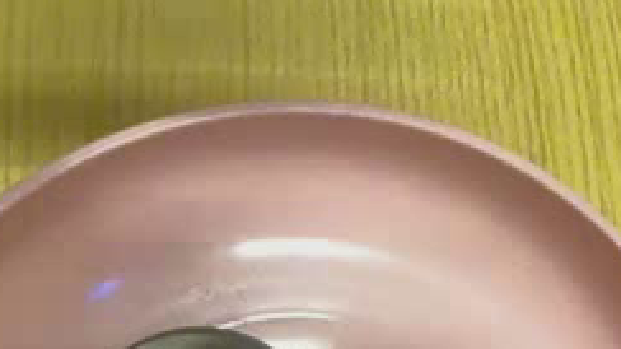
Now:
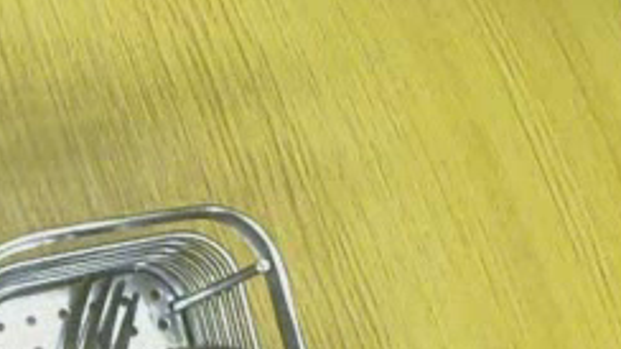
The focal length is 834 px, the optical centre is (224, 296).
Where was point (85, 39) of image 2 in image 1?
out of view
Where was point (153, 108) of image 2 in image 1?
out of view
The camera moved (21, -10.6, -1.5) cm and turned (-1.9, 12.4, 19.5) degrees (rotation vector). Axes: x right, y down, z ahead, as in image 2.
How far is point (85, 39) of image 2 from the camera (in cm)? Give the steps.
Match in image 1: out of view, so can't triangulate
Depth ≈ 30.9 cm
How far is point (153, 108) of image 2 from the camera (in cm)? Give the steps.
Match in image 1: out of view, so can't triangulate
Depth ≈ 31.1 cm
